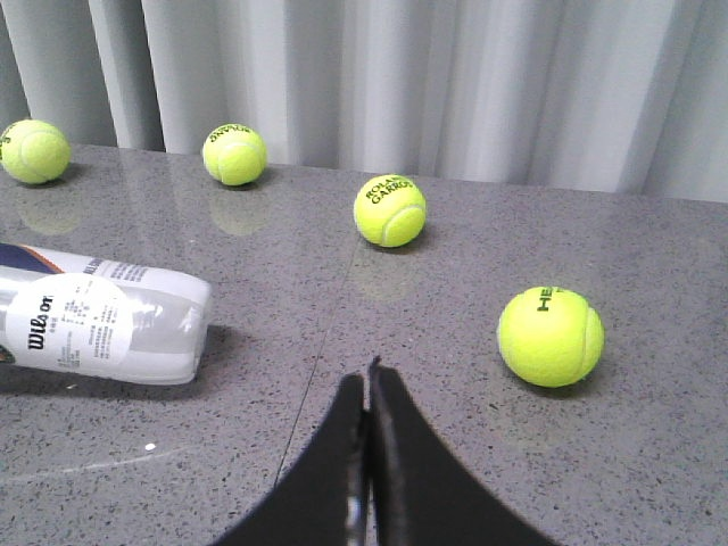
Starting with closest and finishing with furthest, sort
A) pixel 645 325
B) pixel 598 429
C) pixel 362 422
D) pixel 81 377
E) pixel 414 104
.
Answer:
pixel 362 422
pixel 598 429
pixel 81 377
pixel 645 325
pixel 414 104

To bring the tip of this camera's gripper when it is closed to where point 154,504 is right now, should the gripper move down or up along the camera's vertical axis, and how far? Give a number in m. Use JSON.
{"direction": "down", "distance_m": 0.099}

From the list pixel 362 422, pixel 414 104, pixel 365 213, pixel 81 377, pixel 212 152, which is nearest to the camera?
pixel 362 422

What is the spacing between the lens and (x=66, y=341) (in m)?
0.33

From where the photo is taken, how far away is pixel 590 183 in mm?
666

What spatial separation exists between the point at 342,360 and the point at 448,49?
392 millimetres

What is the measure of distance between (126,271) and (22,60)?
0.49m

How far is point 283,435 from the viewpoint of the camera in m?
0.34

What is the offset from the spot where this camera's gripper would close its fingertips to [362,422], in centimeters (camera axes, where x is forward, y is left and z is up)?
(-2.5, 0.3, 0.5)

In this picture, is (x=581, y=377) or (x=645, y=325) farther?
(x=645, y=325)

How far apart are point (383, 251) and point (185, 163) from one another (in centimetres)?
30.6

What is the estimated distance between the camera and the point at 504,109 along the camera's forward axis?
2.066 ft

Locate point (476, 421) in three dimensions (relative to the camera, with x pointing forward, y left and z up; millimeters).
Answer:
(356, -73, -102)

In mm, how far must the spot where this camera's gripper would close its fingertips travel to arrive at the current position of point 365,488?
32

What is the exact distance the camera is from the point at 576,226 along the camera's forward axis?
0.58m

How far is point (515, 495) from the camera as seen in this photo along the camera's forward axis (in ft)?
1.03

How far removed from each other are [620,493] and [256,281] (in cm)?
30.6

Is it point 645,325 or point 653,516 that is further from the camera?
point 645,325

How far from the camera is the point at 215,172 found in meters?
0.61

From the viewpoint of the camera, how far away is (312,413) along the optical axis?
1.171 ft

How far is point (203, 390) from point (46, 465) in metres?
0.10

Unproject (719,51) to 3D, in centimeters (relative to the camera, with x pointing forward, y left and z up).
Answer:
(58.5, -37.2, 21.6)

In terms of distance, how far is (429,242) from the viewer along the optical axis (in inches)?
21.37

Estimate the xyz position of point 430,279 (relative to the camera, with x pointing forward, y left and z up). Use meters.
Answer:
(0.490, -0.061, -0.017)

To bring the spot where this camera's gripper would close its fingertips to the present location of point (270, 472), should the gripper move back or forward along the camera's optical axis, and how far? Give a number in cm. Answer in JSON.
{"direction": "forward", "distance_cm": 20.4}

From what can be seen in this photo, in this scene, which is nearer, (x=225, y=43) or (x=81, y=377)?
(x=81, y=377)

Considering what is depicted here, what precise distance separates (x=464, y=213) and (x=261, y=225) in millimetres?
214
